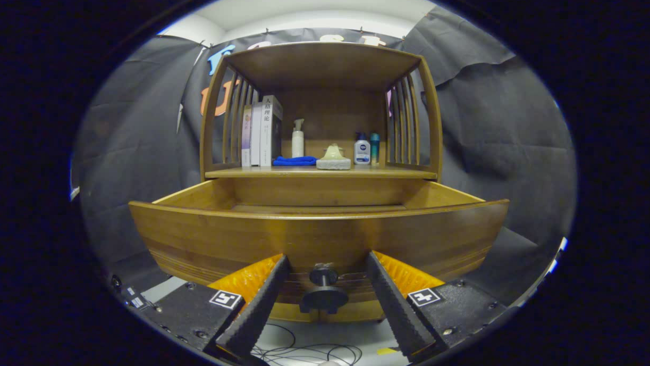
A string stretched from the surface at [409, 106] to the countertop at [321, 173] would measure 393 mm.
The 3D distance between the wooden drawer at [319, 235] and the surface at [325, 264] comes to 36 mm.
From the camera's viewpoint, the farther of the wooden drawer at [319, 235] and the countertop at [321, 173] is the countertop.
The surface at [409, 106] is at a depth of 440 mm.
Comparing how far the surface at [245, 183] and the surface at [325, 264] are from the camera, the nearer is the surface at [325, 264].
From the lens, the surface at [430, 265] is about 150 mm away.
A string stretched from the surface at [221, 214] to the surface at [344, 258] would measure 120 mm.
